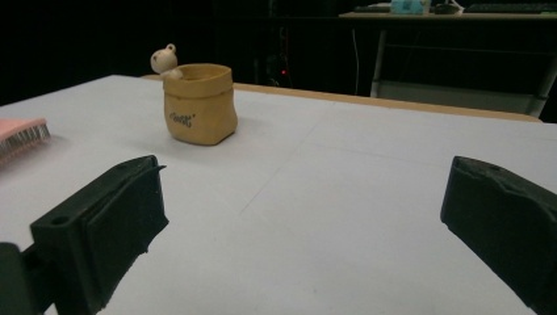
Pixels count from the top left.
Determine whether the brush located at <22, 135> is positioned at a distance of less than 0.2 meters from the camera.
No.
Kindly provide the distance between the spot at pixel <141, 268> and the brush located at <22, 135>.
0.250 meters.
nearer the camera? the spot at pixel <476, 257> or the spot at pixel <491, 96>
The spot at pixel <476, 257>.
